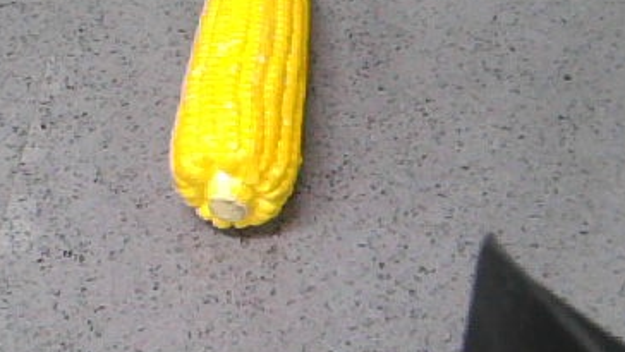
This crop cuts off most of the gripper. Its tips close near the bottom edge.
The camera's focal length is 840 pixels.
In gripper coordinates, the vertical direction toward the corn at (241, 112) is down.
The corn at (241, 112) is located 200mm from the end effector's fingertips.
